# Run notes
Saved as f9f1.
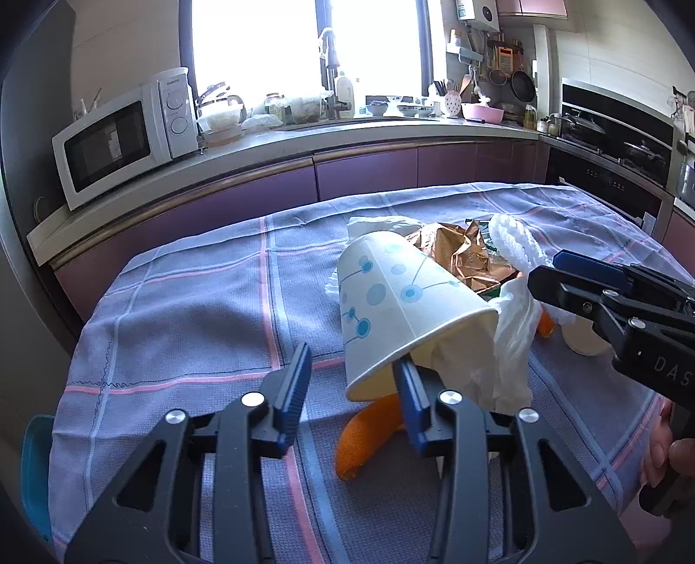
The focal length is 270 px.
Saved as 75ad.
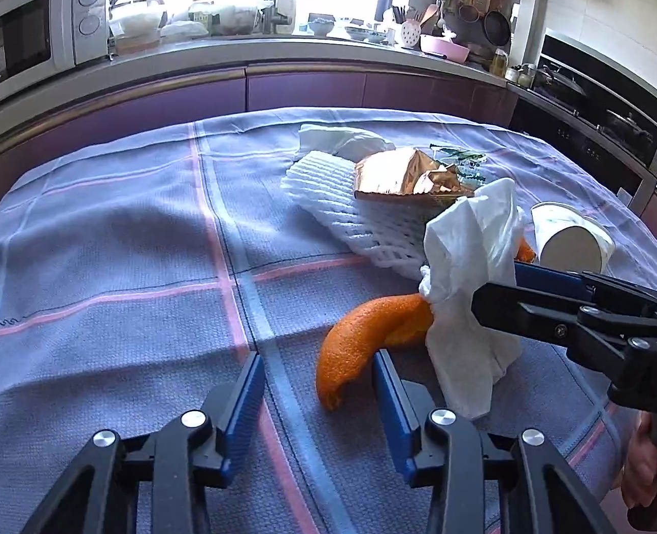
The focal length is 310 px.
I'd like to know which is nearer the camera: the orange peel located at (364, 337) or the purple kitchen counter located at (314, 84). the orange peel
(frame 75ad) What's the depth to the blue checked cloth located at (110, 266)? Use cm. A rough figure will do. about 13 centimeters
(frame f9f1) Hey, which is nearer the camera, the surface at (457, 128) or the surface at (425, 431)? the surface at (425, 431)
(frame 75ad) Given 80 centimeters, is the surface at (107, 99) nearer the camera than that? yes
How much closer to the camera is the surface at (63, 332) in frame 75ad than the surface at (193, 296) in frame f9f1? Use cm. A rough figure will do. 10 centimeters
